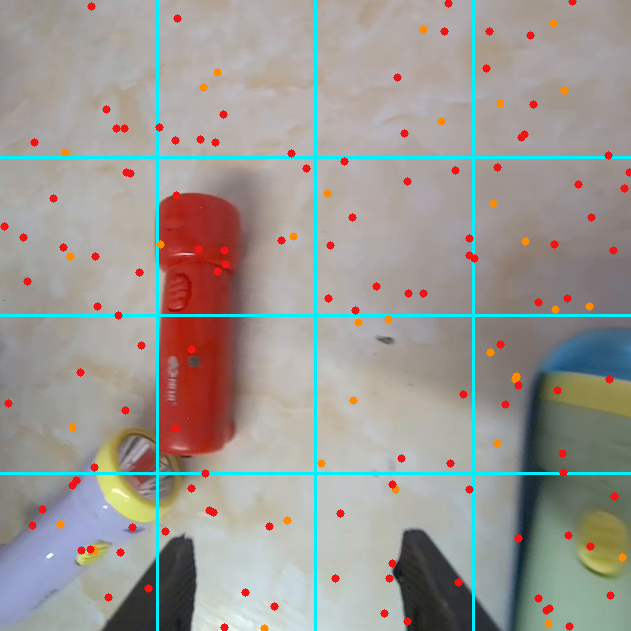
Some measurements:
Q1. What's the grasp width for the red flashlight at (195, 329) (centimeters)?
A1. 3.6 cm

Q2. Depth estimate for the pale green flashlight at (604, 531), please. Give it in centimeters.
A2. 13.4 cm

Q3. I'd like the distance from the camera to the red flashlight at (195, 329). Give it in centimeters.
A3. 21.4 cm

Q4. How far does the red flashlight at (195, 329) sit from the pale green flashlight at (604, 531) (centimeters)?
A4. 17.9 cm

